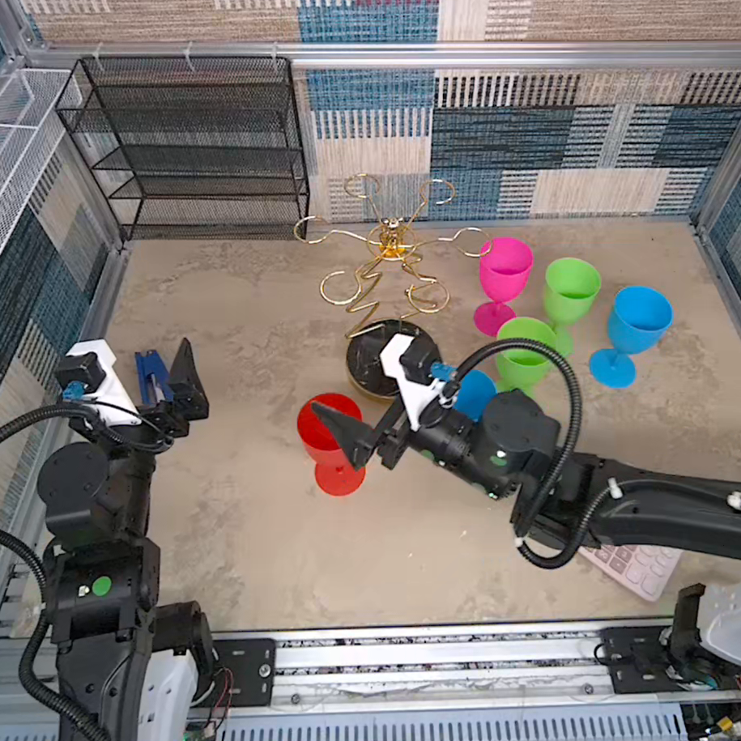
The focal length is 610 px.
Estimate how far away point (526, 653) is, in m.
0.782
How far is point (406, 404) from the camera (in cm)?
57.6
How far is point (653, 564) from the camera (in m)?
0.811
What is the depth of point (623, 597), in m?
0.801
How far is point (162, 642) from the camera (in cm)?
64.2
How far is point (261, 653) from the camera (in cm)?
75.9
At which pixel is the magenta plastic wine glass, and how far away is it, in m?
(505, 270), 0.949 m
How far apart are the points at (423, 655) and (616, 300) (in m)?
0.543
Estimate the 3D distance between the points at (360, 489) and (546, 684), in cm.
33.4
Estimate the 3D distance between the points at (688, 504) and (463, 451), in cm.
19.8
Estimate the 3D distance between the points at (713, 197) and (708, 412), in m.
0.456
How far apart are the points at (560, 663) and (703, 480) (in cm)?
40.5
